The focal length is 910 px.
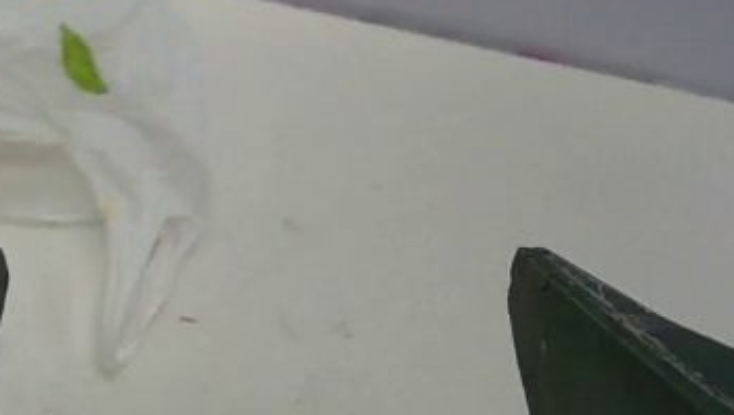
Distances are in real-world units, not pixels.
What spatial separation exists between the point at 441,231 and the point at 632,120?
1.078 feet

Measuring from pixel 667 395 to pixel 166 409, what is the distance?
1.892 ft

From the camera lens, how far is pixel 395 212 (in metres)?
0.81

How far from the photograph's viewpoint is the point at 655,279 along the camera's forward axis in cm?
91.0

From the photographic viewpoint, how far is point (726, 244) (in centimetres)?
98.4

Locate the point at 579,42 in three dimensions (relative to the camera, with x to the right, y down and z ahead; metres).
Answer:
(0.233, -0.183, 1.020)

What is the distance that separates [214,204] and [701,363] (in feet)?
2.16

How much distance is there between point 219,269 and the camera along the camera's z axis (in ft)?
2.31

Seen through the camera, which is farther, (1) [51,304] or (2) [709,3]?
(2) [709,3]

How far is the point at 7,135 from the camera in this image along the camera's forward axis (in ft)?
1.92

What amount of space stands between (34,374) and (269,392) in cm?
16.9

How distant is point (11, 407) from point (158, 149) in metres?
0.21

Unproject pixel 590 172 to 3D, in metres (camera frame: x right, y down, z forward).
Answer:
(0.226, -0.037, 0.954)

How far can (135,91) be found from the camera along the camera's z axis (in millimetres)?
631

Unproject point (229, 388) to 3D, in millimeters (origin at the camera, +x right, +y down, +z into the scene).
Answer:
(-101, 130, 657)

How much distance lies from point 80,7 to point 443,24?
1.498 ft

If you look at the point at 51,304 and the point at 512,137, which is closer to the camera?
the point at 51,304

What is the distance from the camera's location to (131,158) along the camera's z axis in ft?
2.11

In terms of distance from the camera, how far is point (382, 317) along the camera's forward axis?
2.454 feet

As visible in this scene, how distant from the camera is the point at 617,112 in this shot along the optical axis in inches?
40.62
